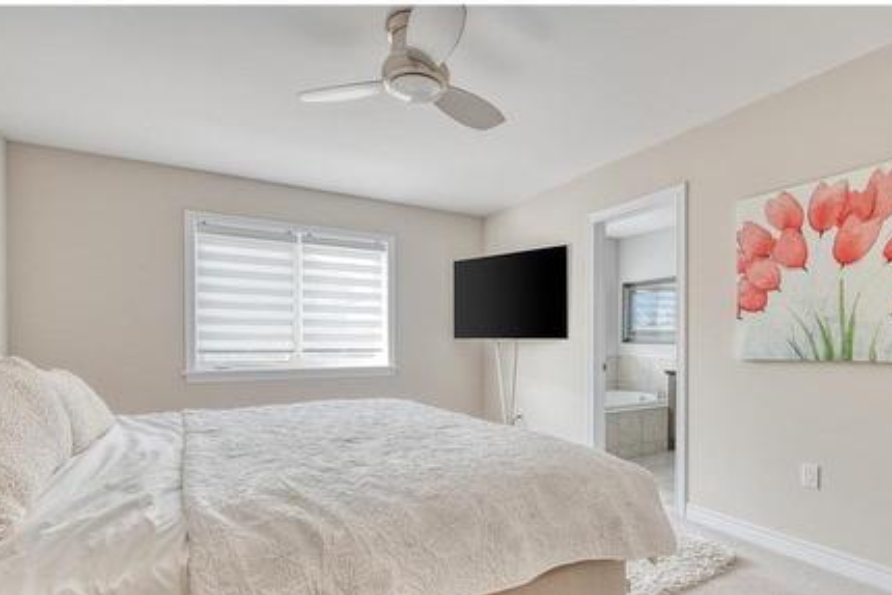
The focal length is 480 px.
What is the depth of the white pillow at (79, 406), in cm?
175.6
